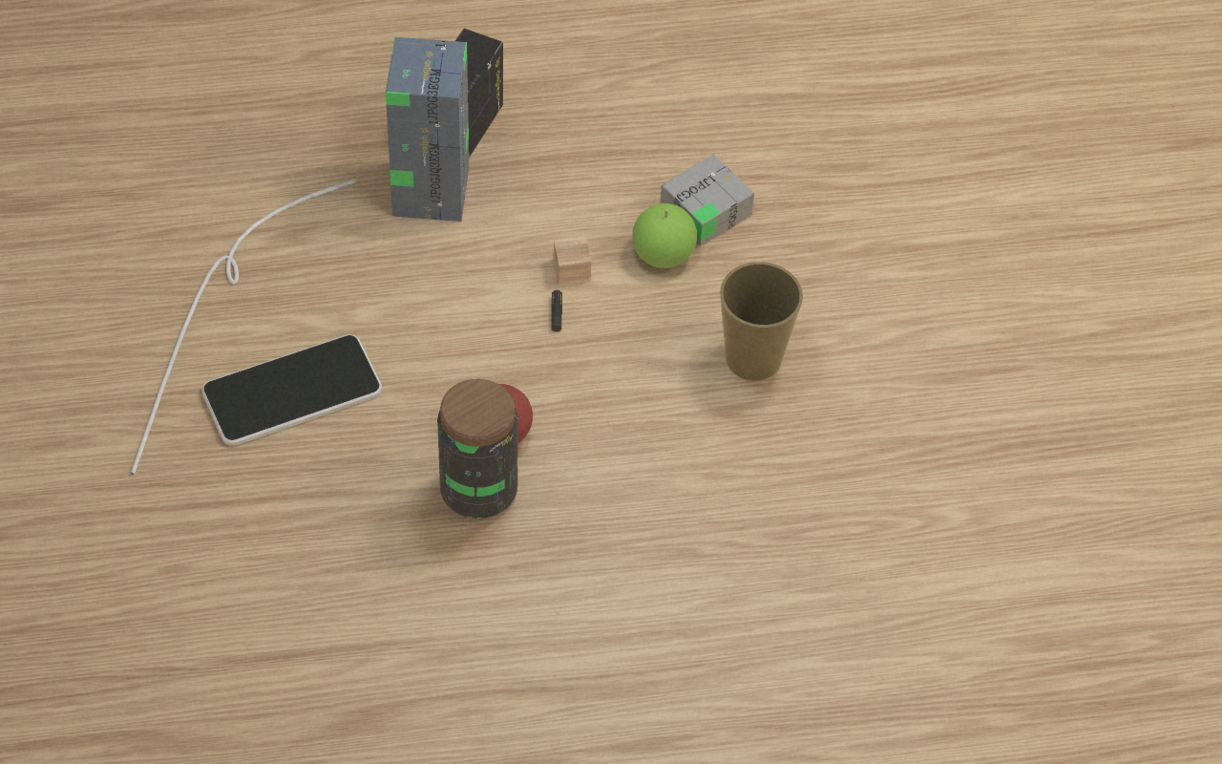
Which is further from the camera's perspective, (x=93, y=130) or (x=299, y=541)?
(x=93, y=130)

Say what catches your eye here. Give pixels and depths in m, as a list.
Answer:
- battery (557, 310): 2.622 m
- phone (291, 390): 2.560 m

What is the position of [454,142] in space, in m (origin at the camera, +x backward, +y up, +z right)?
(-2.600, 0.231, -0.151)

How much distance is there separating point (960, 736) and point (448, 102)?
0.763 meters

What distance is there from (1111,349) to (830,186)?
1.094 feet

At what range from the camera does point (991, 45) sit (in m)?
2.862

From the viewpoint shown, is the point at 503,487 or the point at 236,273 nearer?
the point at 503,487

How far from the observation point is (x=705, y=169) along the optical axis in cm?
270.1

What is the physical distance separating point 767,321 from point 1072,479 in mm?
329

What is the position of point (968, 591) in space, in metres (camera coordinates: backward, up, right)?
(-2.460, -0.192, 0.327)

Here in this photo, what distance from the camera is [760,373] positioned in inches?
101.67

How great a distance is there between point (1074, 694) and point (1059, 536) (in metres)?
0.168

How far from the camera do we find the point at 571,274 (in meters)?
2.644

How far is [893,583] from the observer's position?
2.463m

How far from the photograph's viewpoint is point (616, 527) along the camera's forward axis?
2490mm

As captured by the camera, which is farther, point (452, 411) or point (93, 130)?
point (93, 130)

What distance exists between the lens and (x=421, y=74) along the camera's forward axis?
2.563 meters

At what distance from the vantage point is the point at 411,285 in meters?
2.649
